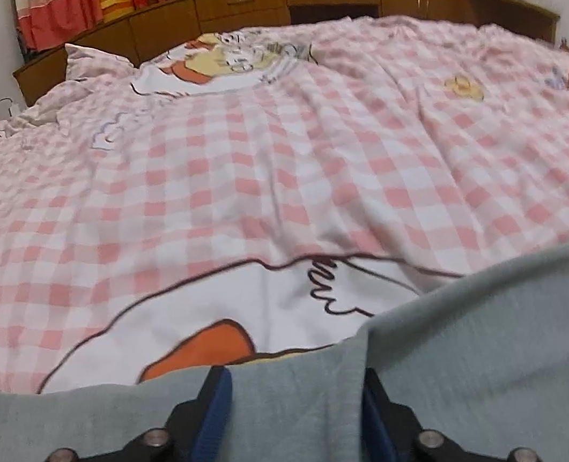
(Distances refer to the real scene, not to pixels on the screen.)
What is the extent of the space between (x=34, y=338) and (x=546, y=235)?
0.342 m

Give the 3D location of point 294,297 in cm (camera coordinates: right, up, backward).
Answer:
(0.5, -3.6, -17.5)

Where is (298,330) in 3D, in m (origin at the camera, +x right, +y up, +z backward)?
(0.007, -0.050, -0.161)

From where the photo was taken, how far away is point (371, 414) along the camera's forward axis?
0.272 ft

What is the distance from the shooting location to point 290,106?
31.8 cm

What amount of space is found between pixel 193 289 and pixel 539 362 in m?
0.184

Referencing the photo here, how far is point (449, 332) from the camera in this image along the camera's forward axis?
121 mm

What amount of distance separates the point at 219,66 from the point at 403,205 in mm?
408

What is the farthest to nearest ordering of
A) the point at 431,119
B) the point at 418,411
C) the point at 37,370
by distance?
the point at 431,119
the point at 37,370
the point at 418,411

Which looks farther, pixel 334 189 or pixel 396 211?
pixel 334 189

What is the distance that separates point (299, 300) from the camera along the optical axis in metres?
0.173

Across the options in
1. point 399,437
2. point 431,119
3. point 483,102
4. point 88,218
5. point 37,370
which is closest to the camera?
point 399,437

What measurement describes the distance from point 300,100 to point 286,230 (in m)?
0.183

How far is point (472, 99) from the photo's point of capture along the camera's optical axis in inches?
12.71

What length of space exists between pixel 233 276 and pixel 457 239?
13.3 centimetres

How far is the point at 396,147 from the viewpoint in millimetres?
241

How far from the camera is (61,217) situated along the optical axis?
0.237m

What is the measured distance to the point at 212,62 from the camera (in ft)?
1.569

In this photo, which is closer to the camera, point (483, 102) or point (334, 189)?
point (334, 189)

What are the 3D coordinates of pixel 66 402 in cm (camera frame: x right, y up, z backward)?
(-11.6, -8.3, -12.6)

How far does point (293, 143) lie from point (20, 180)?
1.264 feet

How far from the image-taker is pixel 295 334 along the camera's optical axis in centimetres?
15.9
